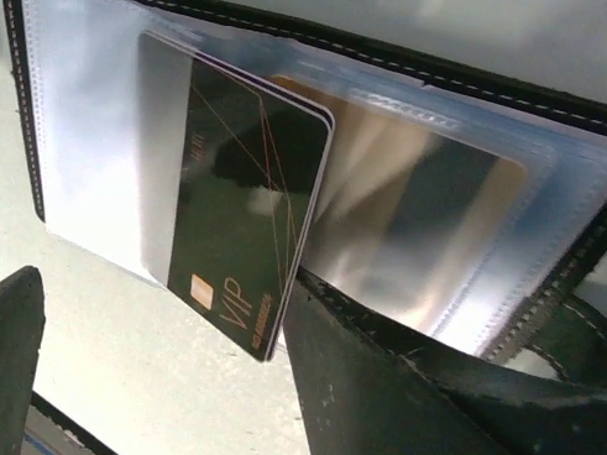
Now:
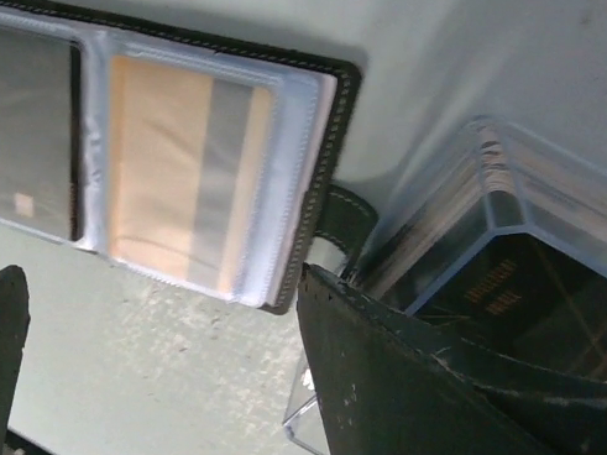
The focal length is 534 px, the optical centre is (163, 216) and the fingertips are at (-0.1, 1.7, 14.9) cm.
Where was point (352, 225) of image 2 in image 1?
[576, 346]
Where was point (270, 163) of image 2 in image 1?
[490, 259]
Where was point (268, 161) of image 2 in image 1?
[489, 256]
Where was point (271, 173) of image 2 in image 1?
[487, 272]
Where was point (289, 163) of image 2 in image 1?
[521, 265]
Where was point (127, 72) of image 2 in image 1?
[284, 97]
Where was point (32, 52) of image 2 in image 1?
[143, 55]
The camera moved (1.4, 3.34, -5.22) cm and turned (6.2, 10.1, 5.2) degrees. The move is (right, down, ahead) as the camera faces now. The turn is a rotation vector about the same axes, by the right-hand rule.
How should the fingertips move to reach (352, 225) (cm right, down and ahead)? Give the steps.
Same point in image 1: (576, 346)
Lens distortion: small
Corrected for the turn = (576, 346) rotated by (-6.2, -10.1, -5.2) degrees = (462, 360)
Shift in y = 360 - 225 = 135 px
Pixels from centre = 360 - 216 = 144 px
Depth = (focal length * move down - pixels from centre * move ahead) / shift = (534 * 3.34 - 144 * (-5.22)) / 135 = (1783.56 - (-751.68)) / 135 = 2535.24 / 135 = 18.8 cm
Right of the camera = (x - centre x) * depth / focal length = (352 - 163) * 18.8 / 534 = 6.7 cm
Down from the camera = (y - centre y) * depth / focal length = (225 - 216) * 18.8 / 534 = 0.3 cm
From the fingertips = (right, down, depth) - fingertips = (6.7, 0.3, 18.8) - (-0.1, 1.7, 14.9) = (6.8, -1.4, 3.9) cm
Between the fingers? no
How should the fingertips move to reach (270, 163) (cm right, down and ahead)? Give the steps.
Same point in image 1: (490, 259)
Lens distortion: small
Corrected for the turn = (490, 259) rotated by (-6.2, -10.1, -5.2) degrees = (380, 288)
Shift in y = 288 - 163 = 125 px
Pixels from centre = 288 - 216 = 72 px
Depth = (focal length * move down - pixels from centre * move ahead) / shift = (534 * 3.34 - 72 * (-5.22)) / 125 = (1783.56 - (-375.84)) / 125 = 2159.4 / 125 = 17.3 cm
Right of the camera = (x - centre x) * depth / focal length = (270 - 163) * 17.3 / 534 = 3.5 cm
Down from the camera = (y - centre y) * depth / focal length = (163 - 216) * 17.3 / 534 = -1.7 cm
From the fingertips = (right, down, depth) - fingertips = (3.5, -1.7, 17.3) - (-0.1, 1.7, 14.9) = (3.6, -3.4, 2.4) cm
Between the fingers? no
